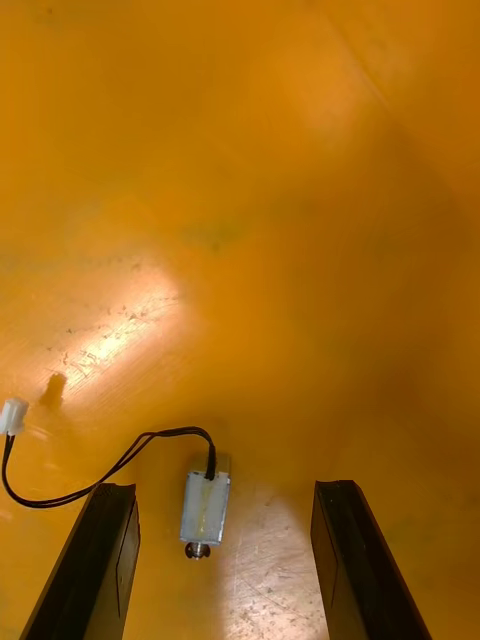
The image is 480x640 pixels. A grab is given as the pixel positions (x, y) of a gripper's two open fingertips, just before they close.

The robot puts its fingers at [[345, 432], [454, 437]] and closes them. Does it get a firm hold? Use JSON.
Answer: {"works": false, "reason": "misses"}

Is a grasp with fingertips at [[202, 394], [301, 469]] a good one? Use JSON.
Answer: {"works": false, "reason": "misses"}

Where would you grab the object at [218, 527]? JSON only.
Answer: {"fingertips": [[147, 476], [269, 488]]}

